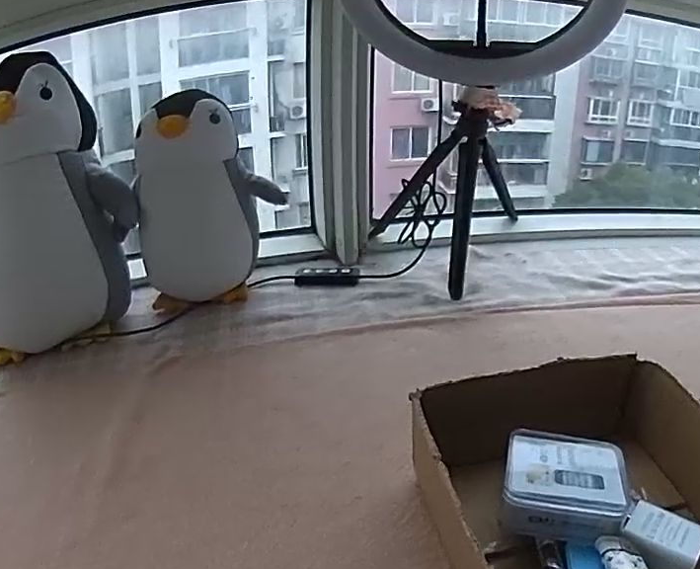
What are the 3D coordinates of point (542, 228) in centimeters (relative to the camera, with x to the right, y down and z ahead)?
(24.2, -7.6, 75.3)

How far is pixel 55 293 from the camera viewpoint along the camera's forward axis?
1.834 ft

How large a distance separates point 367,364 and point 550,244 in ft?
1.16

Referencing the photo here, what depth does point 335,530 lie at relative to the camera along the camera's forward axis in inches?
13.46

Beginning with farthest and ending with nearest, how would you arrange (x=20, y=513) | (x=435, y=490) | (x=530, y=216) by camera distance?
(x=530, y=216) > (x=20, y=513) > (x=435, y=490)

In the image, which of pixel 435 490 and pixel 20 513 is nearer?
pixel 435 490

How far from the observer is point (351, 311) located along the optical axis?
1.954 ft

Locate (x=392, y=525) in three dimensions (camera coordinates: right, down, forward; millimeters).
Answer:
(23, 142, 342)

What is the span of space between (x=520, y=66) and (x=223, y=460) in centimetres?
43.0

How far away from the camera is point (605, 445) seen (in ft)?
1.09

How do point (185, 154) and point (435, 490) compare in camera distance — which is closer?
point (435, 490)

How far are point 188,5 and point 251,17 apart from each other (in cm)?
7.4

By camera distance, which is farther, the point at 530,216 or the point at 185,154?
the point at 530,216

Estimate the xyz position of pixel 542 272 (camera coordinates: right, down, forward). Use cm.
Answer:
(21.7, -1.8, 67.0)

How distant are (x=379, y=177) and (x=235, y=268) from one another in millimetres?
214

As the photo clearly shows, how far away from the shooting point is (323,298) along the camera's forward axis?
628 millimetres

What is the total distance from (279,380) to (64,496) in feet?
0.65

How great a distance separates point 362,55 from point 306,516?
47.1cm

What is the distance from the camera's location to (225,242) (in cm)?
60.9

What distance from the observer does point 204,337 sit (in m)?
0.57

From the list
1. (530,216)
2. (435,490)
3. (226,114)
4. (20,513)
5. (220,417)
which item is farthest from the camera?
(530,216)

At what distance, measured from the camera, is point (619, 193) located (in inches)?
31.38

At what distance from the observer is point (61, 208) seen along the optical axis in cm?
54.5
